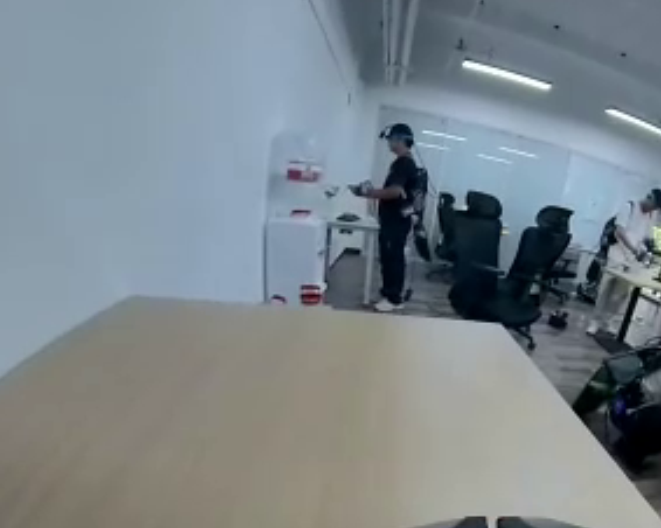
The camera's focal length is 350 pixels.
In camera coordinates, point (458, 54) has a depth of 14.0 feet.
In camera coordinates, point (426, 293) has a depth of 11.5 feet.
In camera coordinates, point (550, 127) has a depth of 13.4 feet.
